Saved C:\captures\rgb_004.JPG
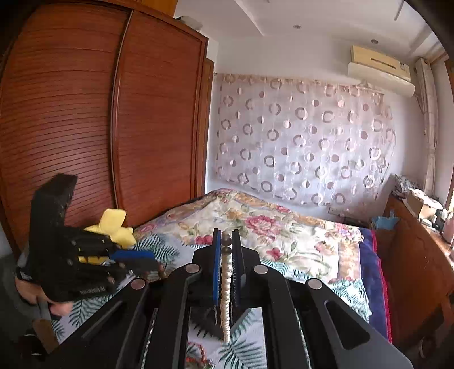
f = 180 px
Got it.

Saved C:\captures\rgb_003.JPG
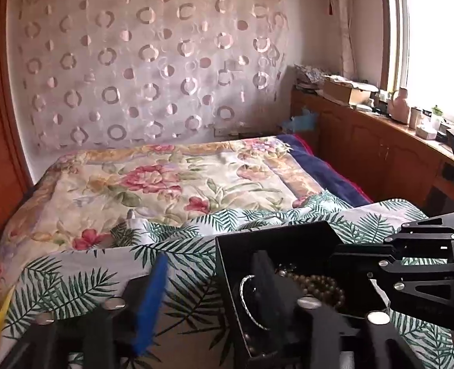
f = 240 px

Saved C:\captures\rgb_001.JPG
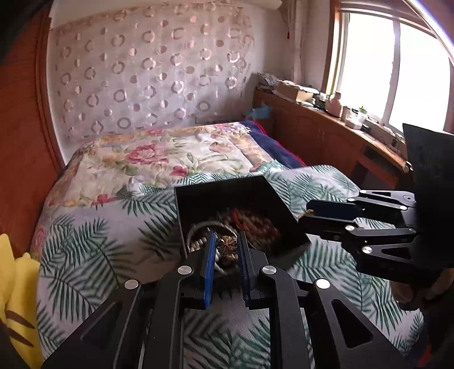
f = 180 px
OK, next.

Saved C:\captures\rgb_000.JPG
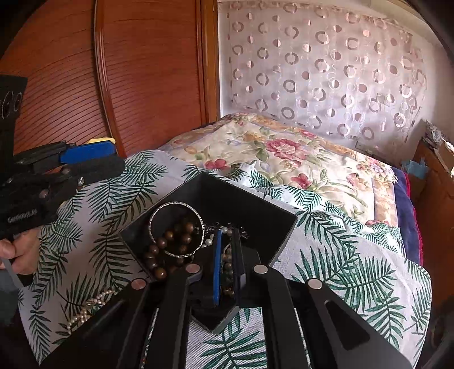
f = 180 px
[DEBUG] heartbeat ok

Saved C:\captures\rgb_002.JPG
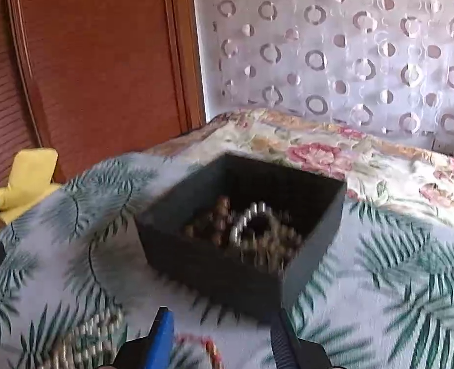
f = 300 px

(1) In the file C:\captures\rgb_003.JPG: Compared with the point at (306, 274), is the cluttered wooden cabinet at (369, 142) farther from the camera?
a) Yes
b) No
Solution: a
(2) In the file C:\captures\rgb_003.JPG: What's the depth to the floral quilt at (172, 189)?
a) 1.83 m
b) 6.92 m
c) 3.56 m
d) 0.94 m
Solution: d
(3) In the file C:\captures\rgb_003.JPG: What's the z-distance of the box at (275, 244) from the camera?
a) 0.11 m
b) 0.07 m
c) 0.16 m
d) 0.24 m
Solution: d
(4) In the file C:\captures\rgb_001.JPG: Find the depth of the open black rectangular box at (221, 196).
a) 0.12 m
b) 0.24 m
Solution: b
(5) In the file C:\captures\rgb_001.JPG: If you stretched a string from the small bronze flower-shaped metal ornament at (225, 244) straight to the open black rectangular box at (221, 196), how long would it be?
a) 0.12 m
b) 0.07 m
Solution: b
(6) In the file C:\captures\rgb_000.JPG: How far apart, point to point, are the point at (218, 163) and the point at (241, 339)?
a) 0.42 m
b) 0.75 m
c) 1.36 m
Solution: b
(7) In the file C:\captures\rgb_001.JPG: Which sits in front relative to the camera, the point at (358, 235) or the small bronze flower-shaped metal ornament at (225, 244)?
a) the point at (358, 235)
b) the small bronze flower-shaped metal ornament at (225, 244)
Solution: a
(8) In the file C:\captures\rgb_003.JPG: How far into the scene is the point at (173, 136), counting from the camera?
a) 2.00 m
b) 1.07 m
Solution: a
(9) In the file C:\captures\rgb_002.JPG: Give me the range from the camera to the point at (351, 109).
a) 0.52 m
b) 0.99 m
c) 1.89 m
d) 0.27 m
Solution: c
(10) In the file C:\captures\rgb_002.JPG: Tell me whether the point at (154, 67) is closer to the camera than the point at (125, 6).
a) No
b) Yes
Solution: a
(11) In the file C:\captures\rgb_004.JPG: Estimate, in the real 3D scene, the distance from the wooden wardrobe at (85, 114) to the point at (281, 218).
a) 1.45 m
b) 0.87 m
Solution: a
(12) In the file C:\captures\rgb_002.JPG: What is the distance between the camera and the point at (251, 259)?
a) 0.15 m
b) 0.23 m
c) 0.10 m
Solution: b
